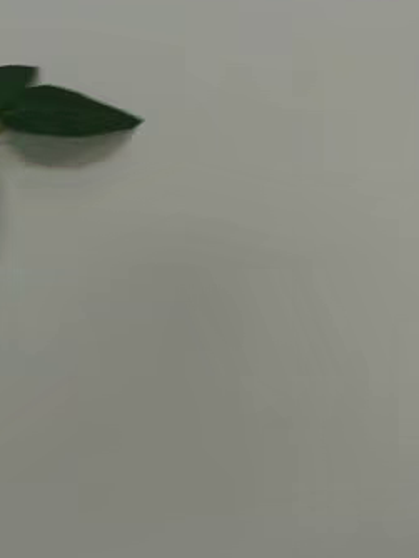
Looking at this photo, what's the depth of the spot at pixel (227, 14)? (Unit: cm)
~43 cm
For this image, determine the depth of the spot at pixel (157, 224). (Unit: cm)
~35 cm
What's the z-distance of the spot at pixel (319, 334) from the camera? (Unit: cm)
~35 cm
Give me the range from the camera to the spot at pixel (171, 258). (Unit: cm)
~35 cm
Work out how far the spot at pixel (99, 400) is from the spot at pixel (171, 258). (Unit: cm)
~8 cm
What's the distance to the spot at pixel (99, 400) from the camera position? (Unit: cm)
~31 cm
